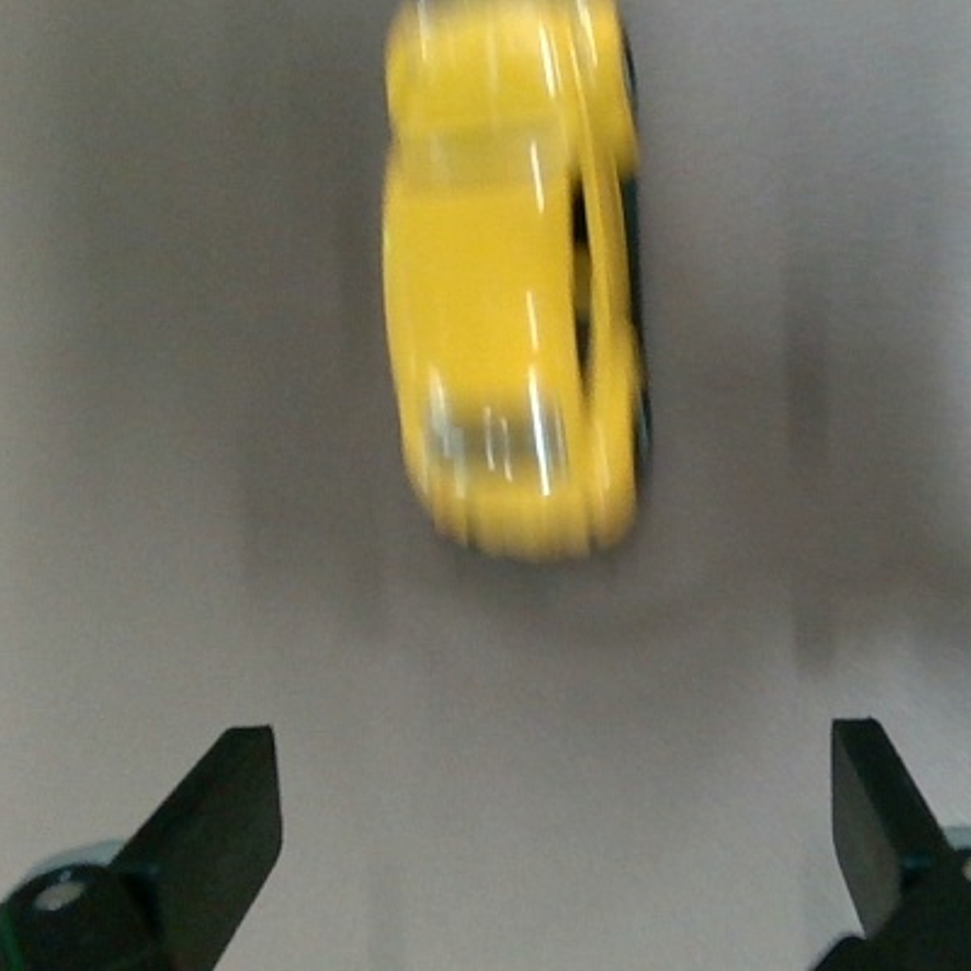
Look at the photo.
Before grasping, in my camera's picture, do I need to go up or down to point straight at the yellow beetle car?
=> up
